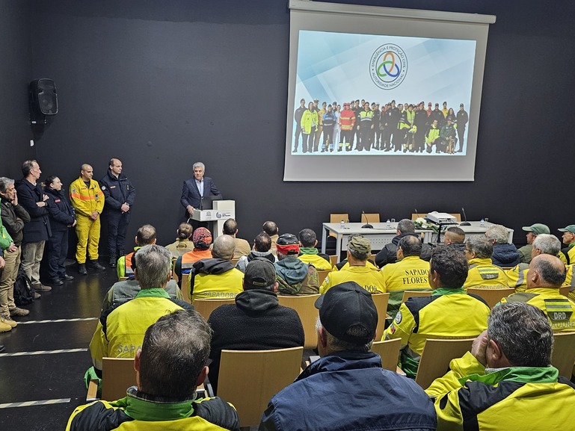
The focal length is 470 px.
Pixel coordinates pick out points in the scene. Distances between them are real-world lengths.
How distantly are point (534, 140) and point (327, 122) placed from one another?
13.4 ft

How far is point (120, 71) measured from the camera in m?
6.99

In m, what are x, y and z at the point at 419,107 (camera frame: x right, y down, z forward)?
(2.27, -1.86, 8.32)

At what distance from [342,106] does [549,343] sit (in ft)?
22.1

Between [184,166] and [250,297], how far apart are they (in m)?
5.47

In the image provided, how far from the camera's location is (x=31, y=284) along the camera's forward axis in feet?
17.5

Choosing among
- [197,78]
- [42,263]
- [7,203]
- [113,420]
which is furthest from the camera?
[197,78]

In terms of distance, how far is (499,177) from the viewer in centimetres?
907

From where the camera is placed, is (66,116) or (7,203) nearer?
(7,203)

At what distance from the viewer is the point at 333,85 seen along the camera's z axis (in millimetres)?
7869

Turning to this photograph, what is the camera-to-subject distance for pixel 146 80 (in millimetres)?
7117

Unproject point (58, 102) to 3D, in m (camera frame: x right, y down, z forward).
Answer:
(-3.38, -1.67, 6.78)

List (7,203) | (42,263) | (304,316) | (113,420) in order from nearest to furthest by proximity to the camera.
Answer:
(113,420) → (304,316) → (7,203) → (42,263)

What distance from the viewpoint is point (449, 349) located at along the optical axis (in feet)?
7.80

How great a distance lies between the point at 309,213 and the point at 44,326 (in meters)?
4.81

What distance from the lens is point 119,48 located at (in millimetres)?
6937

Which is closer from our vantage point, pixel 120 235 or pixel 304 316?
pixel 304 316

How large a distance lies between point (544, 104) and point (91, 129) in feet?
26.3

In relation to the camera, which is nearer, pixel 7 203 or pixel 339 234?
pixel 7 203

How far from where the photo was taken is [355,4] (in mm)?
7755

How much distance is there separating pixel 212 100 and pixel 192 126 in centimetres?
53

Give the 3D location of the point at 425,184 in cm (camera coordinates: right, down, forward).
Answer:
(248, -55, 872)

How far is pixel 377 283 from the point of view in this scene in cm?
353
